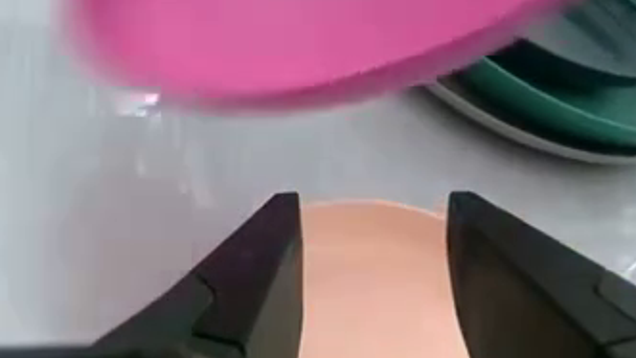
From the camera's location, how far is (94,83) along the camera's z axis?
0.985ft

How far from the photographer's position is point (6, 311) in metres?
0.218

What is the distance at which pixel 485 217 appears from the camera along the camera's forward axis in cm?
9.2

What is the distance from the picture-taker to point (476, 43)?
141 millimetres

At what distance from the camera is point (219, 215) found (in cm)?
27.3

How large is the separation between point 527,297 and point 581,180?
32.8 centimetres

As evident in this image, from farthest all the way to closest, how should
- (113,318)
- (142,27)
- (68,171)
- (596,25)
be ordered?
(596,25) → (68,171) → (113,318) → (142,27)

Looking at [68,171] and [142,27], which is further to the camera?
[68,171]

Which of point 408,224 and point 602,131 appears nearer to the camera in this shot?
point 408,224

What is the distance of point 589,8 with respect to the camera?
1.515 ft

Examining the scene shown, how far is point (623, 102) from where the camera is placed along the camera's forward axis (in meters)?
0.407

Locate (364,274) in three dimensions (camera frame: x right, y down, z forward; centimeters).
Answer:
(2.0, 4.1, 27.6)

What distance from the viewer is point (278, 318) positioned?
0.075 m

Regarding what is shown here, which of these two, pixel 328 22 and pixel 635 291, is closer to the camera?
pixel 635 291

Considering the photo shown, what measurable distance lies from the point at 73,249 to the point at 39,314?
2.9 centimetres

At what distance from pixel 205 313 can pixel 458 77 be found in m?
0.332

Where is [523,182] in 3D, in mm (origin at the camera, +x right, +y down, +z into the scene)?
(117, 2, 356)

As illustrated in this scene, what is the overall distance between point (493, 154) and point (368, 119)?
0.256ft

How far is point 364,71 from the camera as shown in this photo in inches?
5.83

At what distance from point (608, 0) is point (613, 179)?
0.161m

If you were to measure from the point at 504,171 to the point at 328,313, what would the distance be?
0.154 metres

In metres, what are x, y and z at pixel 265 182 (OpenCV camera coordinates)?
(-0.025, 0.001, 0.294)

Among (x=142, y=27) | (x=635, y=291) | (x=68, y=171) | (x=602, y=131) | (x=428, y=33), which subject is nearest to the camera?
(x=635, y=291)
